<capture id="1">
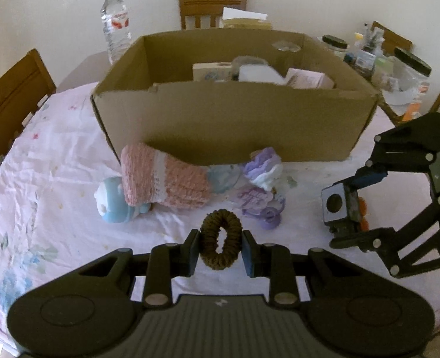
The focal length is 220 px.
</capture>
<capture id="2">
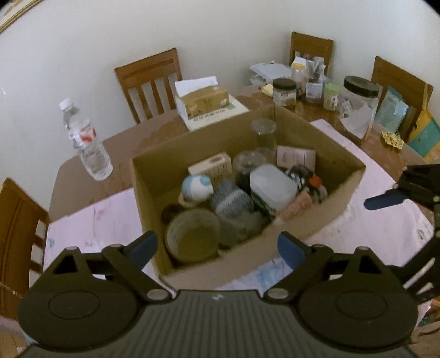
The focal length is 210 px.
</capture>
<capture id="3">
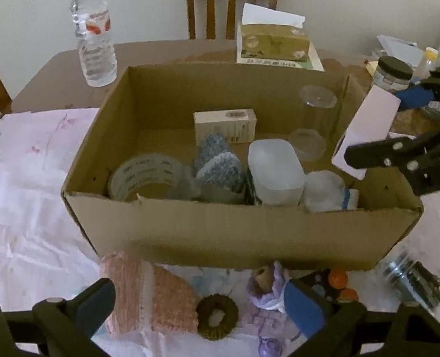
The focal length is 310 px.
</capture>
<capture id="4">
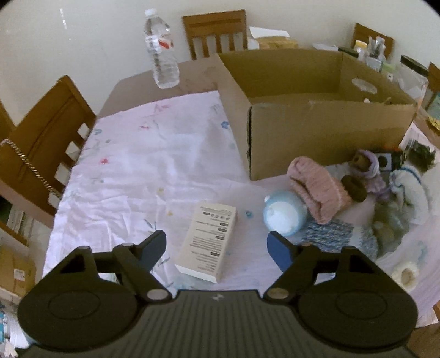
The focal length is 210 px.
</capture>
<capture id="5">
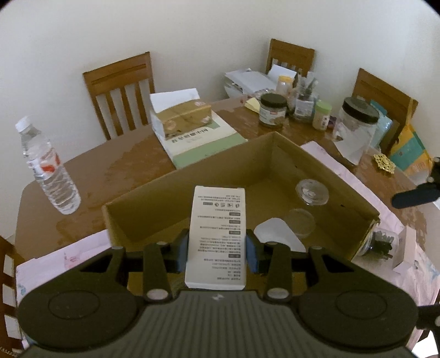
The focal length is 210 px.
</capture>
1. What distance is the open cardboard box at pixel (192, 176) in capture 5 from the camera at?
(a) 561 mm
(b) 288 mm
(b)
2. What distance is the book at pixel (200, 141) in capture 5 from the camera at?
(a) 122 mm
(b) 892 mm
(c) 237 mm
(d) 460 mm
(d)
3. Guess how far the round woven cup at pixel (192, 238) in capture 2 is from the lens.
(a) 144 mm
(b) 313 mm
(b)
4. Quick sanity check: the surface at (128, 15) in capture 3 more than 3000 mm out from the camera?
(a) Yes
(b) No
(b)
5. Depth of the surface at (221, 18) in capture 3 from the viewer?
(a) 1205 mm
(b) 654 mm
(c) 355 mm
(a)
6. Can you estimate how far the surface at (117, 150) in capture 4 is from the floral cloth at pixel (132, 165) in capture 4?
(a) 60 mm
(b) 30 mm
(a)
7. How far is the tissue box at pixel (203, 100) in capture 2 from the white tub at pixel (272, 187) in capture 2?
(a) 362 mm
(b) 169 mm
(a)
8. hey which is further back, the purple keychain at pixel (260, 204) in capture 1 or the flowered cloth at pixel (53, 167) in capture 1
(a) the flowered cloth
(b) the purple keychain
(a)
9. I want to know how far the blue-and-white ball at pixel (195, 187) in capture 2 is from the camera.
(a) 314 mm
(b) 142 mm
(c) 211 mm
(a)
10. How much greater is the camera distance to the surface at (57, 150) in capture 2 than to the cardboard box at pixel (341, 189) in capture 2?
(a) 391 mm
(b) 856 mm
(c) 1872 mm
(b)
